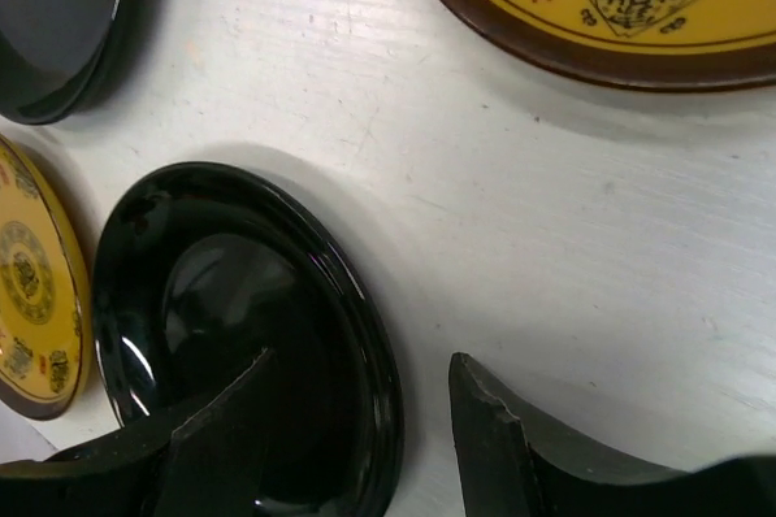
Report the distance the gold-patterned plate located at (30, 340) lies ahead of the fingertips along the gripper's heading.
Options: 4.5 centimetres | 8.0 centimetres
8.0 centimetres

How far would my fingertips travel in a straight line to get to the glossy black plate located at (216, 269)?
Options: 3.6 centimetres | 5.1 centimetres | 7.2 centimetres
7.2 centimetres

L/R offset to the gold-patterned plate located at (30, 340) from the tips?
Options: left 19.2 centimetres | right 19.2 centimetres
left 19.2 centimetres

